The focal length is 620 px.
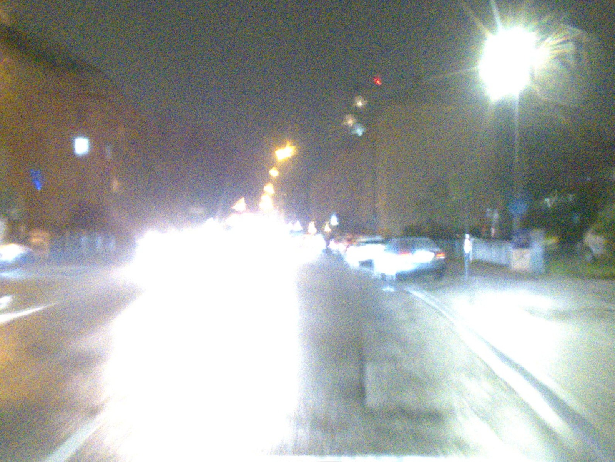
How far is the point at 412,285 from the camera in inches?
835

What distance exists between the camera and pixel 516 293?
17.3 metres

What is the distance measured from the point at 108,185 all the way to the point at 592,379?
195ft

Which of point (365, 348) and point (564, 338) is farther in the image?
point (564, 338)

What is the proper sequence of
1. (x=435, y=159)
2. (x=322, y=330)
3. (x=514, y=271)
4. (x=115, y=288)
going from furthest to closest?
(x=435, y=159) → (x=514, y=271) → (x=115, y=288) → (x=322, y=330)

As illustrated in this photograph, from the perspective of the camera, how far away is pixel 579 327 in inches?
403

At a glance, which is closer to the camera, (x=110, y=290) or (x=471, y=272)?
(x=110, y=290)

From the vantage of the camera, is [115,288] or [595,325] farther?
[115,288]

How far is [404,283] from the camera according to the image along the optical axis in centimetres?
2128

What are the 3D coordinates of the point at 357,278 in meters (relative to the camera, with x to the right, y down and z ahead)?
(2.59, 2.37, 32.30)

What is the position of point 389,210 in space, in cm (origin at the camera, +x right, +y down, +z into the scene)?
(900, -211, 6808)

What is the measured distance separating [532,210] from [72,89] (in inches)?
1947

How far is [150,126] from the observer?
156 ft

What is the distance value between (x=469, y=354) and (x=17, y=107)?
181 feet

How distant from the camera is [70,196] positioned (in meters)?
60.2

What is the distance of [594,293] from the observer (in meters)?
16.9

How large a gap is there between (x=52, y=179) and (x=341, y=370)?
5756cm

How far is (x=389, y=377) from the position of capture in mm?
6778

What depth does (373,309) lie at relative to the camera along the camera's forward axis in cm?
1391

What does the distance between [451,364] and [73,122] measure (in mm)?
59227

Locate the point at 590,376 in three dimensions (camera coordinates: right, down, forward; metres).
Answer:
(3.05, 1.49, 6.60)

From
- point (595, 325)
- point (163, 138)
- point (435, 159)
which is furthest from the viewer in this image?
point (435, 159)

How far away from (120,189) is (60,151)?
30.0ft
